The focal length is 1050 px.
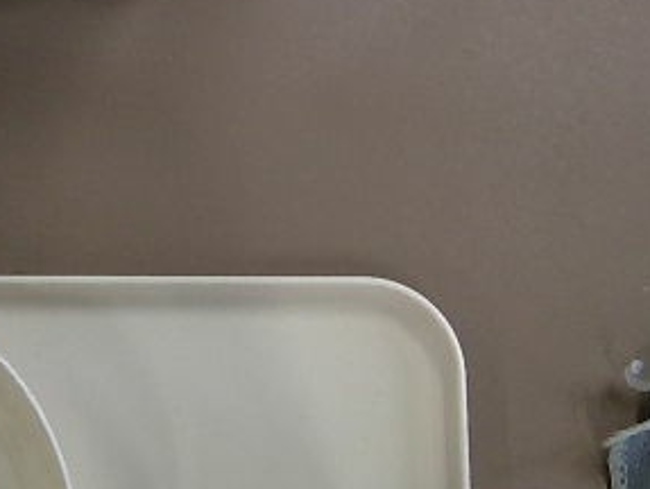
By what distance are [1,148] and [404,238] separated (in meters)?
0.154

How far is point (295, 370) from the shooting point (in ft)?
1.220

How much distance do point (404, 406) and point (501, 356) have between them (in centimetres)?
4.0

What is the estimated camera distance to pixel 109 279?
369 millimetres

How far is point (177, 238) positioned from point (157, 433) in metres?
0.070

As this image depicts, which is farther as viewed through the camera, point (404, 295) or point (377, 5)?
point (377, 5)

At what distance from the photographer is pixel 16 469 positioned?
35.1 cm

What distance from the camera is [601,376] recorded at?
0.378 m

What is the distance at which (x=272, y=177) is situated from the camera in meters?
0.388

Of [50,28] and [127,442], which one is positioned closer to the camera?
[127,442]

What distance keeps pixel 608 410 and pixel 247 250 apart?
0.458 ft

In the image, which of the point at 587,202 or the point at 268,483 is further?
the point at 587,202

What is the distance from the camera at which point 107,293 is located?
372mm

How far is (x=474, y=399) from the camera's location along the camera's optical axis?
375 millimetres

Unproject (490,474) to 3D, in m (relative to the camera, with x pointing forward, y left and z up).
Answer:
(0.370, -0.057, -0.080)

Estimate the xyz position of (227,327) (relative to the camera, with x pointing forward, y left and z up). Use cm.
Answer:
(37.4, 3.5, -3.0)

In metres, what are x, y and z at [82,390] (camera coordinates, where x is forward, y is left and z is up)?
(0.367, 0.086, -0.052)

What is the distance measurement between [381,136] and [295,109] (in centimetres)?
3.4

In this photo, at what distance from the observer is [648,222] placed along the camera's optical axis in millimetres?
390

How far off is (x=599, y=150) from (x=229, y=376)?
0.525 feet

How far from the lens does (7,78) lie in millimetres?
392
